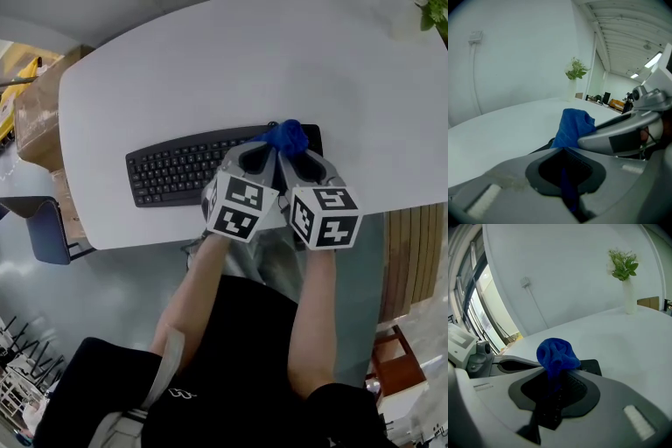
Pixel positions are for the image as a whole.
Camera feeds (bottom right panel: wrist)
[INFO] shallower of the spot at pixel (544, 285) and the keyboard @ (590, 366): the keyboard @ (590, 366)
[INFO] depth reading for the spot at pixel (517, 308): 61.0 cm
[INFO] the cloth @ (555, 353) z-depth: 9.7 cm
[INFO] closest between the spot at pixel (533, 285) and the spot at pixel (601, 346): the spot at pixel (601, 346)
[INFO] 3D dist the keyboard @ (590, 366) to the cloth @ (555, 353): 8.1 cm
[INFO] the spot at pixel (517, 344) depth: 54.2 cm
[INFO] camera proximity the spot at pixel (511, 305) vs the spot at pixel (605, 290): the spot at pixel (605, 290)
